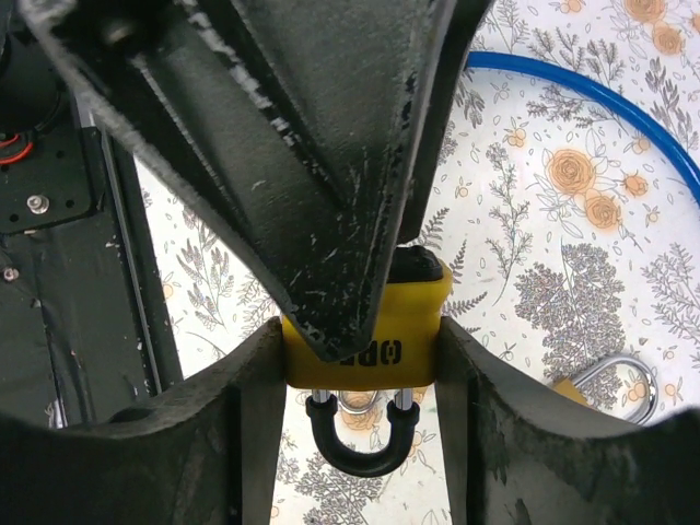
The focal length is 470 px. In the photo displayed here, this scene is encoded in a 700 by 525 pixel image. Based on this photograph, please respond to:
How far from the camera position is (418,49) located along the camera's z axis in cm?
7.3

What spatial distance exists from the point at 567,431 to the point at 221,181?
0.069 metres

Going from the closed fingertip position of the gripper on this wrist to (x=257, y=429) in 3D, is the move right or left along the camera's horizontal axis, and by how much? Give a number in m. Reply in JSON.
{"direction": "left", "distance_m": 0.023}

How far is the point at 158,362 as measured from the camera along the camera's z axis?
1.121 feet

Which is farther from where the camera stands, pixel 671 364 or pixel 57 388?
pixel 671 364

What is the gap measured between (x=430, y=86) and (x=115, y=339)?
1.090 feet

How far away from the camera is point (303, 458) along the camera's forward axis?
333mm

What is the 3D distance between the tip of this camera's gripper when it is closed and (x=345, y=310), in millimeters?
54

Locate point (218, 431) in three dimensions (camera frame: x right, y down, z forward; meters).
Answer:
(-0.021, 0.027, 0.075)

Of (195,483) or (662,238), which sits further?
(662,238)

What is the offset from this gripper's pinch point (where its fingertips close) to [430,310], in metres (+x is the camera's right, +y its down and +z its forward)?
(0.018, -0.007, -0.024)

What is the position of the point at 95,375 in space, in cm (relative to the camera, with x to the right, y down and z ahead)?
(-18.0, 8.0, 33.7)

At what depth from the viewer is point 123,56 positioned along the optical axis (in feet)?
0.250

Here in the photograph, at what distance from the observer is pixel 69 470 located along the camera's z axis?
4.3cm

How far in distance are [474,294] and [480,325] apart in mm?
24

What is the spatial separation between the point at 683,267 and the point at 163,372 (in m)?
0.410

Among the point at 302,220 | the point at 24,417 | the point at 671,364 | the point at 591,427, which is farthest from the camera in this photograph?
the point at 671,364

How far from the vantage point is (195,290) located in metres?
0.353

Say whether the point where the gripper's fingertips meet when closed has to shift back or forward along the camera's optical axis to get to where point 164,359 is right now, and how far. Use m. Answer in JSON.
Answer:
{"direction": "forward", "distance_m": 0.193}

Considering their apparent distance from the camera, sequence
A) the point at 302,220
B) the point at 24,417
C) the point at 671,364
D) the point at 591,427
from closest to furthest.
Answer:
the point at 591,427 → the point at 302,220 → the point at 24,417 → the point at 671,364

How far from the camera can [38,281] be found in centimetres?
34.6

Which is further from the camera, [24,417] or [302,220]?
[24,417]

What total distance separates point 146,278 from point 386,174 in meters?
0.313

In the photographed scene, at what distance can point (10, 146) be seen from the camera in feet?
1.174

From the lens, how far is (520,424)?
66mm

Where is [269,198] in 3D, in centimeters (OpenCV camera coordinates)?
(-1.5, -1.2, 8.8)

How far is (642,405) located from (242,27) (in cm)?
39.1
